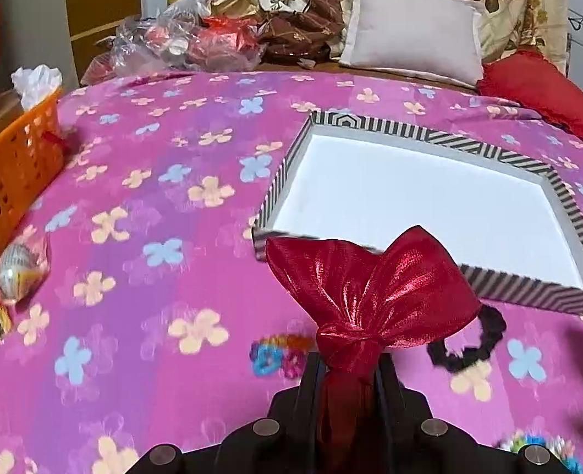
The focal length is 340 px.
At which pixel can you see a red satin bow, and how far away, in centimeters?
(373, 298), 11.5 centimeters

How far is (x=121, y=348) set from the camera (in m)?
0.223

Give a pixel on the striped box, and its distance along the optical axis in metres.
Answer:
[526, 289], 0.222 metres

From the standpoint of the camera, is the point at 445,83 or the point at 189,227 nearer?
the point at 189,227

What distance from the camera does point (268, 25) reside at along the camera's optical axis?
30.94 inches

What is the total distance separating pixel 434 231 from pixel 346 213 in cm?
8.6

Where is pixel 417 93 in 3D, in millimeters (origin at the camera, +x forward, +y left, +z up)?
(566, -222, 276)

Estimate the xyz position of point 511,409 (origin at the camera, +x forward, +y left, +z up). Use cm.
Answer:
(17.5, -14.9, -11.7)

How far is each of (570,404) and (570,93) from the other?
0.826m

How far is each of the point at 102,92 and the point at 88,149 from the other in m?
0.258

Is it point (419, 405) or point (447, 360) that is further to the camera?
point (447, 360)

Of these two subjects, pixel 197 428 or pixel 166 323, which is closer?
pixel 197 428

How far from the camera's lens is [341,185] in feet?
1.144

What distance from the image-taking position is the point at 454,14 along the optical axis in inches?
30.80

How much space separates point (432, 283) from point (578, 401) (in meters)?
0.202

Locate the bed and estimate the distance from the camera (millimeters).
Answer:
[130,210], 316 millimeters

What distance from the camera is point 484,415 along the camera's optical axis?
17.5 cm

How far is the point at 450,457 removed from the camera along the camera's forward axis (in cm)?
5.5

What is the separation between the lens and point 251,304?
248mm

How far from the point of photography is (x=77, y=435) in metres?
0.172
